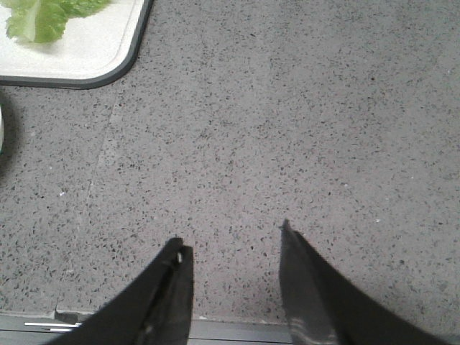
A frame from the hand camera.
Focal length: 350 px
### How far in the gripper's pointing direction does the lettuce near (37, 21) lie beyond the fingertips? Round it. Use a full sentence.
Counting only the direction the gripper points, the lettuce near (37, 21) is ahead of the jaw tips by 27 cm.

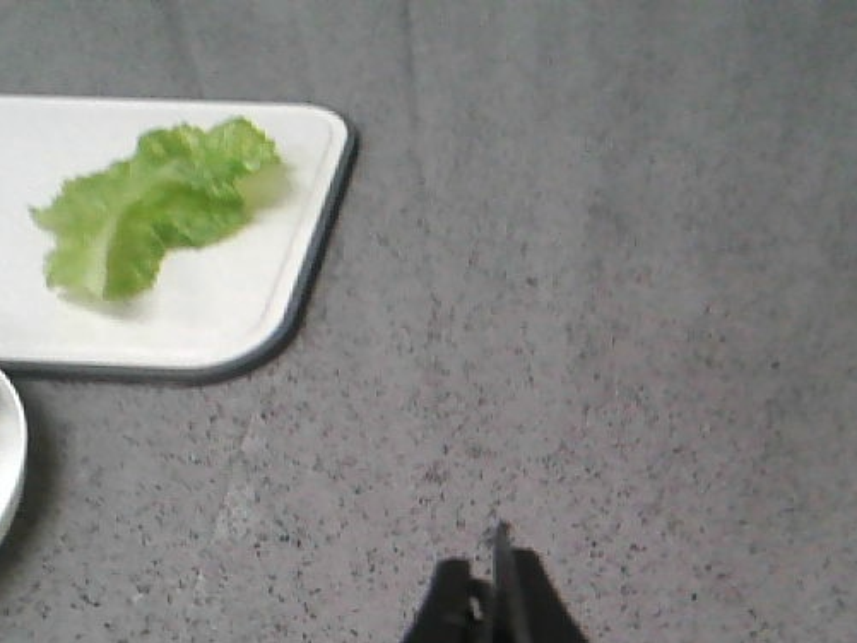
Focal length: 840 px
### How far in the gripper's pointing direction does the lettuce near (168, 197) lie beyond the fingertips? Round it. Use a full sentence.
Counting only the direction the gripper points, the lettuce near (168, 197) is ahead of the jaw tips by 36 cm.

